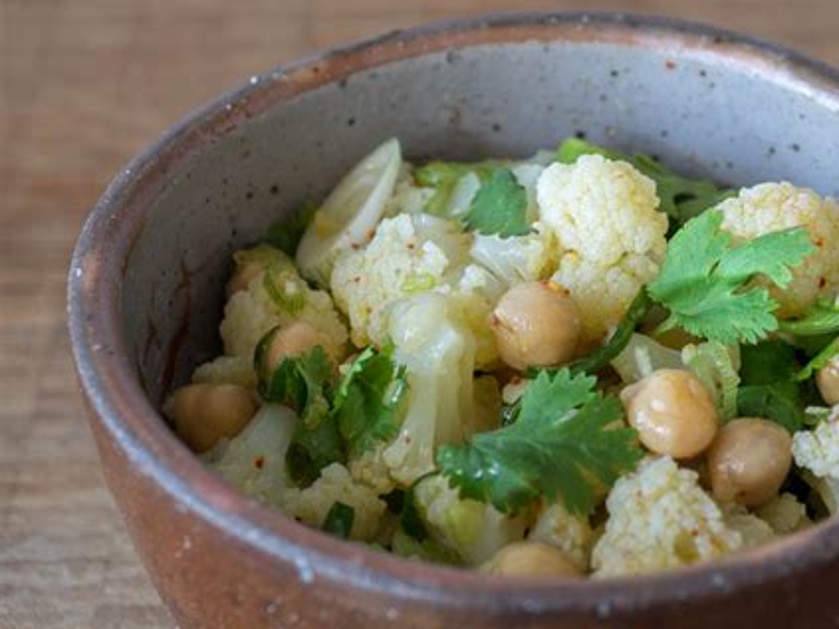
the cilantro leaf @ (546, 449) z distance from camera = 29.8cm
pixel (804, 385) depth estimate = 32.1cm
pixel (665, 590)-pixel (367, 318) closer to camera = pixel (665, 590)
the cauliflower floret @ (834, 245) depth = 32.5cm
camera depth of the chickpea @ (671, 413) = 29.9cm
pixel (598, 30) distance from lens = 36.2cm
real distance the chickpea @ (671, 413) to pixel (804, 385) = 3.0cm
